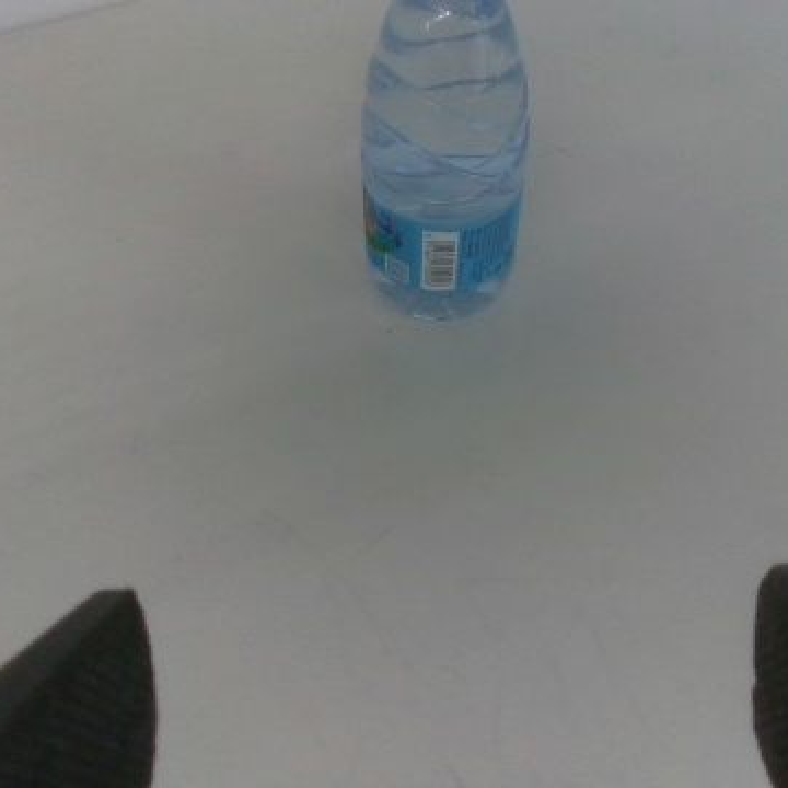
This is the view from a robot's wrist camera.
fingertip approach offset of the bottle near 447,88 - 24.5cm
